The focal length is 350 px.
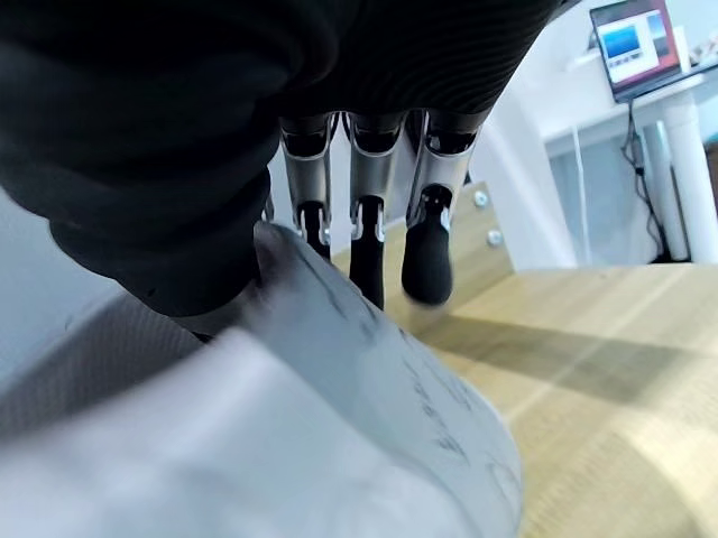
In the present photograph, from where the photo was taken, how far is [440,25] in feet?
0.197

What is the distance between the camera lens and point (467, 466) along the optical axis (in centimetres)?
12.2

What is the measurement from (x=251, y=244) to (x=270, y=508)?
74mm

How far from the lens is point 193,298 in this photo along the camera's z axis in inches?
3.42

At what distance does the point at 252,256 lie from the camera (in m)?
0.089

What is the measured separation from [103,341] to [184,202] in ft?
0.397

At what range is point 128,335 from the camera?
0.147m

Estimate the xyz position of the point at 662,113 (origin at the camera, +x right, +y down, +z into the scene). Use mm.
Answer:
(792, -427, 867)

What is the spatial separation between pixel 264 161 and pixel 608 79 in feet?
4.046

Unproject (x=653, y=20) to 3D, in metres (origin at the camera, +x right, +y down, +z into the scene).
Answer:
(0.819, -0.699, 0.908)

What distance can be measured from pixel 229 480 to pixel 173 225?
7.6 centimetres

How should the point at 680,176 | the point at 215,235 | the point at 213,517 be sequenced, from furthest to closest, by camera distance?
the point at 680,176
the point at 213,517
the point at 215,235

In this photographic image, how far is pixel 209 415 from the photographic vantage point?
0.347ft

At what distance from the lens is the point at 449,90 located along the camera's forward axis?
76 mm

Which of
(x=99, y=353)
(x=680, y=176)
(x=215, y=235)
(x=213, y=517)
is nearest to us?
(x=215, y=235)

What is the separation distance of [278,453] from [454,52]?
109 mm

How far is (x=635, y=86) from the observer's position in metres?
0.919

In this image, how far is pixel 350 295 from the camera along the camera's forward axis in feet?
0.425

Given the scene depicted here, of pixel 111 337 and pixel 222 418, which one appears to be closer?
pixel 222 418

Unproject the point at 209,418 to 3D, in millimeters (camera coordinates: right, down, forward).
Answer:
(-39, 39, 105)

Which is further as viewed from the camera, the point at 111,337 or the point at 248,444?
the point at 111,337

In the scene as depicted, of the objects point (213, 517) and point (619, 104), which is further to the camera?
point (619, 104)
